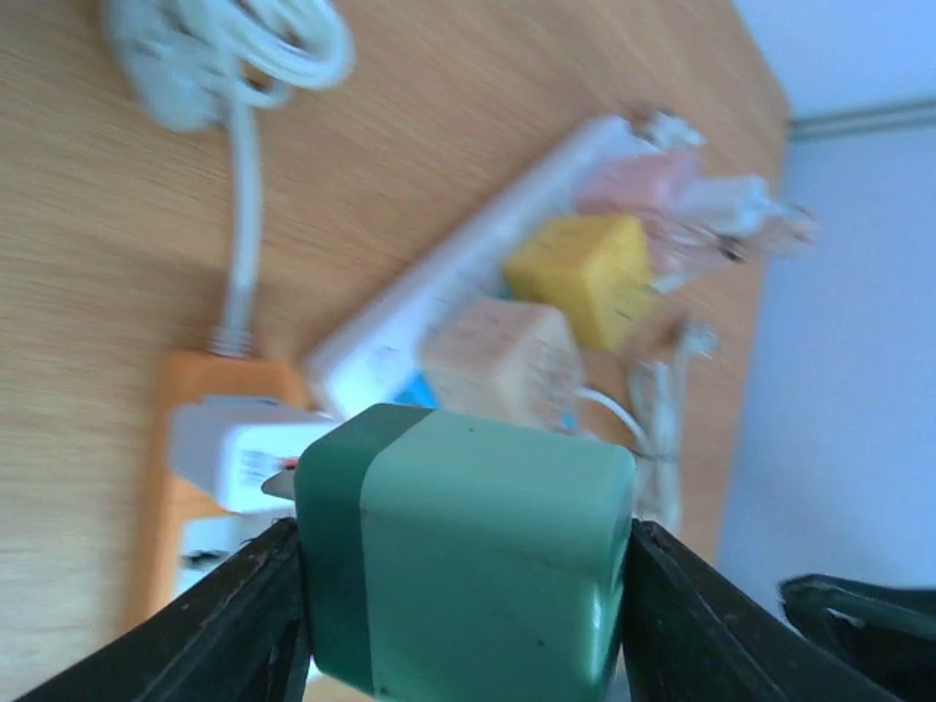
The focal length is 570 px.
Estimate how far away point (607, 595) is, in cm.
7.0
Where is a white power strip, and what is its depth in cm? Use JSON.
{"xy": [461, 263], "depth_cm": 31.1}
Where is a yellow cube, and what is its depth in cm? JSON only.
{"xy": [578, 278], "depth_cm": 29.7}
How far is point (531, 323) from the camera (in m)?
0.271
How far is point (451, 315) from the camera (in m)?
0.308
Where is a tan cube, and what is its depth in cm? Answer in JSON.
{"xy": [505, 363], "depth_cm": 25.7}
